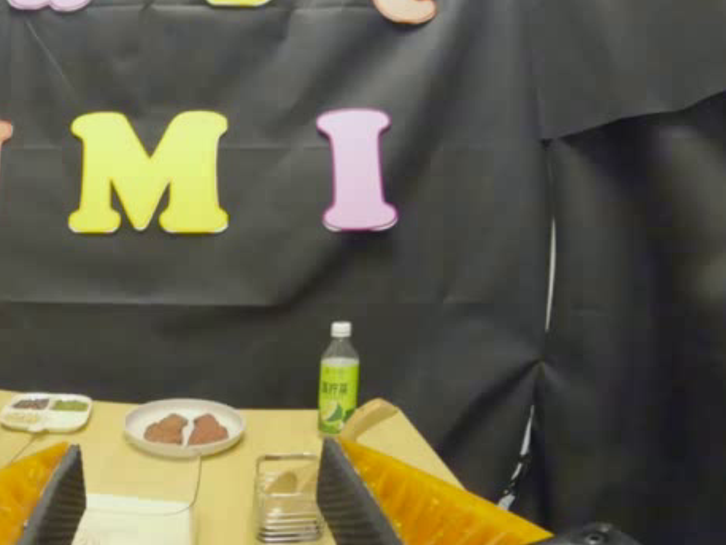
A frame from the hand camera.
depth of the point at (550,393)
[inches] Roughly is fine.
I'd say 48 in.
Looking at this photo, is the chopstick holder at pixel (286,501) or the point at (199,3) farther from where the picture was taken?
The point at (199,3) is the farther one.
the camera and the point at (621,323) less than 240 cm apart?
yep
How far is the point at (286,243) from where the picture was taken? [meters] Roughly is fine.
I'd estimate 1.15 m.
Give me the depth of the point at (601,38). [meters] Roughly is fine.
Around 0.94 m.
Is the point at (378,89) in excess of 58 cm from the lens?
yep
